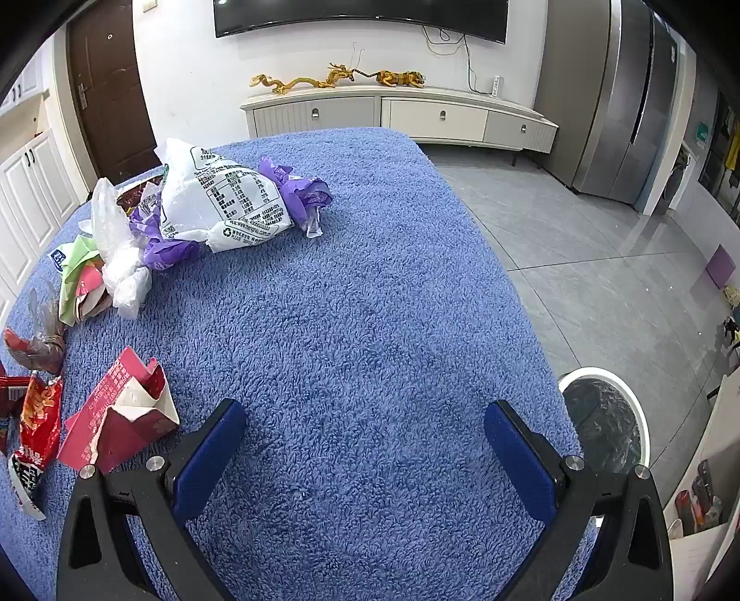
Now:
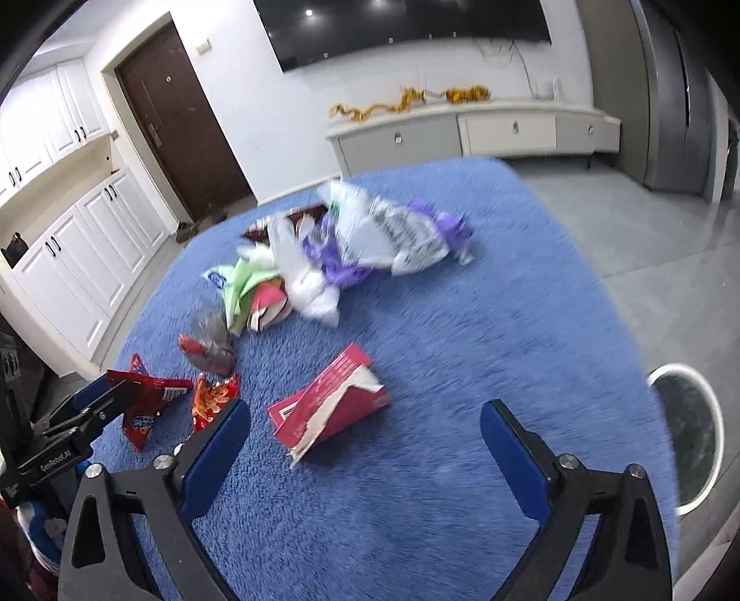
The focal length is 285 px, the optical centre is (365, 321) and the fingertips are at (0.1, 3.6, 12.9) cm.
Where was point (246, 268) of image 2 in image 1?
[82, 245]
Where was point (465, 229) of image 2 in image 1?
[318, 195]
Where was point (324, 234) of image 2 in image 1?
[152, 202]
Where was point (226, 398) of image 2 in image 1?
[52, 401]
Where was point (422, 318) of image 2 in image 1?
[239, 309]
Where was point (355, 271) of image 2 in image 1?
[164, 248]
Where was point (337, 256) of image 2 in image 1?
[159, 229]
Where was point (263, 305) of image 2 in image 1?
[84, 291]
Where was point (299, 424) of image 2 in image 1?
[85, 445]
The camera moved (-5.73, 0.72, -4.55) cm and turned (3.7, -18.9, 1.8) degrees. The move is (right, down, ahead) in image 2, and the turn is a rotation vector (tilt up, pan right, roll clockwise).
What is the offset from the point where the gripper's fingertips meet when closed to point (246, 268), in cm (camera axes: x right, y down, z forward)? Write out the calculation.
In image 1: (82, 245)
Lens distortion: too large to triangulate
Depth ≈ 24.3 cm
Right of the camera ≈ -11.0 cm
Down from the camera ≈ -4.9 cm
From the fingertips = (right, down, depth) − fingertips = (-11.0, -4.9, 24.3) − (0.1, 3.6, 12.9) = (-11.1, -8.5, 11.4) cm
Between the fingers? no
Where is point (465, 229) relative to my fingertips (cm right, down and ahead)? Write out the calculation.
In image 1: (318, 195)
Lens distortion: too large to triangulate
Depth ≈ 21.0 cm
Right of the camera ≈ 8.1 cm
Down from the camera ≈ -7.4 cm
From the fingertips = (right, down, depth) − fingertips = (8.1, -7.4, 21.0) − (0.1, 3.6, 12.9) = (8.0, -11.0, 8.1) cm
Between the fingers? no
